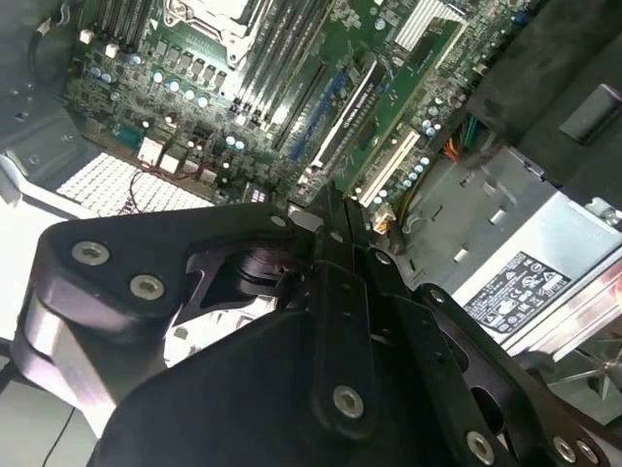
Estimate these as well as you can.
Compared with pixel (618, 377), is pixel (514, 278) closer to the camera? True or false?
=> True
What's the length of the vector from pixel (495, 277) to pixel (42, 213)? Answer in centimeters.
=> 31
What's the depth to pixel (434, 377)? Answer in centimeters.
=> 8
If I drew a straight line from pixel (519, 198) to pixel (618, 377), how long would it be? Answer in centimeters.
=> 208
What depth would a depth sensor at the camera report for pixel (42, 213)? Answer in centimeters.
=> 25
